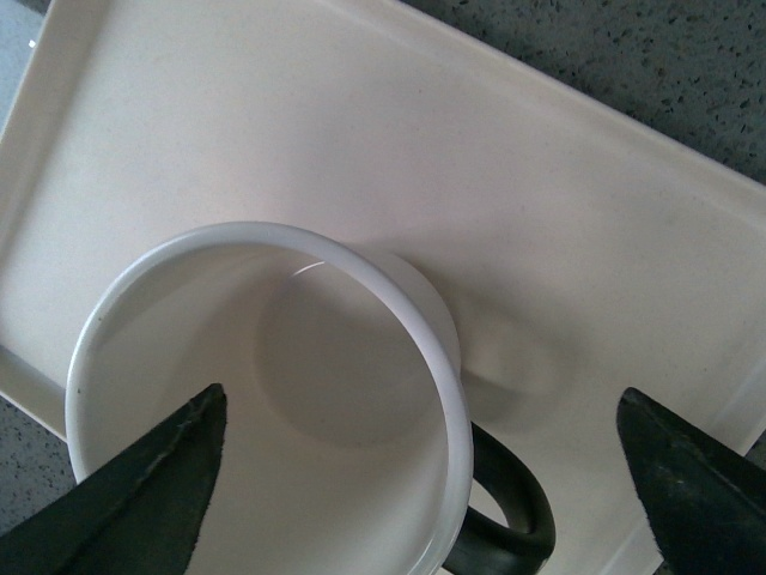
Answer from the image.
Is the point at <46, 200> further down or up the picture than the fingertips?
up
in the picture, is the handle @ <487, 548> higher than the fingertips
no
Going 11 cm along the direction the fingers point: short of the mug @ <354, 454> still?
no
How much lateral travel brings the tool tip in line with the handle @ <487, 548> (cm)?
right 1.6 cm
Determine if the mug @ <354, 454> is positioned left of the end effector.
yes
